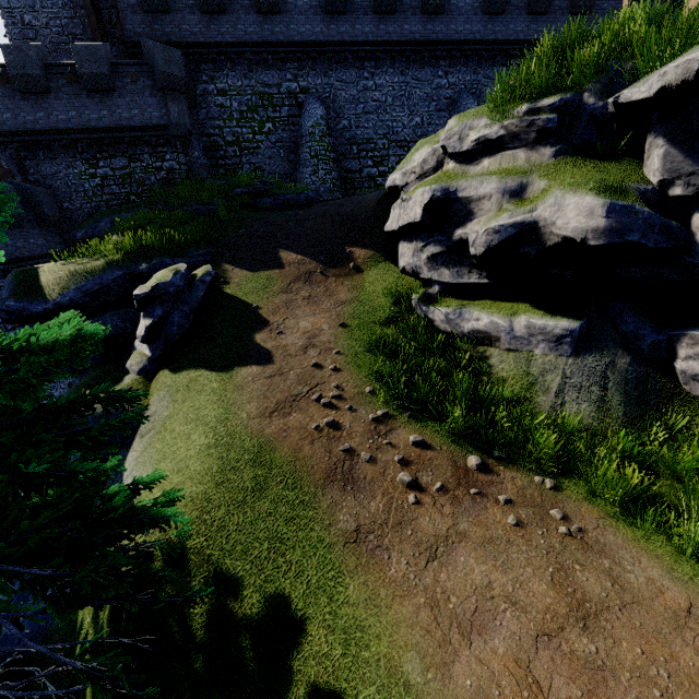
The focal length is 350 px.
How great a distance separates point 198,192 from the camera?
18.5m

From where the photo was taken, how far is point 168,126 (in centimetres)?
1875

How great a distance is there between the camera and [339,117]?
22.8 m

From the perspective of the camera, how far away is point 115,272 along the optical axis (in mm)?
12477

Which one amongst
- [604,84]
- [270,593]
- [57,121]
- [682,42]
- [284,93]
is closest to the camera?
[270,593]

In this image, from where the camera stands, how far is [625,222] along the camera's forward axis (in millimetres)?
6688

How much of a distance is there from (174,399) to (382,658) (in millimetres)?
7671

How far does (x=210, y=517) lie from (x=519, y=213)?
8891 millimetres

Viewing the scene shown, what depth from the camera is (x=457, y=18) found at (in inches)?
853

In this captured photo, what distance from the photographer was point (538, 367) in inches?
337

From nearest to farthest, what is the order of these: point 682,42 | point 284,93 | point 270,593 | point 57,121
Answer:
point 270,593
point 682,42
point 57,121
point 284,93

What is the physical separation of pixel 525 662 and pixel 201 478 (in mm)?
5910

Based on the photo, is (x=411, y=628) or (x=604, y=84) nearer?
(x=411, y=628)

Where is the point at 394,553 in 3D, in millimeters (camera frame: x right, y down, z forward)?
(753, 3385, 5809)

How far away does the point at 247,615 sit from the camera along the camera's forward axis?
16.8ft

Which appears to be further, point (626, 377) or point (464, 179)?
point (464, 179)

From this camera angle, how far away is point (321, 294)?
13094 mm

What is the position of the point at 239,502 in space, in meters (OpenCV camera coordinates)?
(-2.05, 2.87, 6.53)

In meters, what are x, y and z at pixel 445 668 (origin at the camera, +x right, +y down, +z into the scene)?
(1.20, 4.01, 4.39)

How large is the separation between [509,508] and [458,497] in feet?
3.01

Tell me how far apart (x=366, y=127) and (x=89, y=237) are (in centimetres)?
1787

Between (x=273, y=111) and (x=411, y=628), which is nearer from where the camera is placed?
(x=411, y=628)

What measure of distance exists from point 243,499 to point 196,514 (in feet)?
2.73
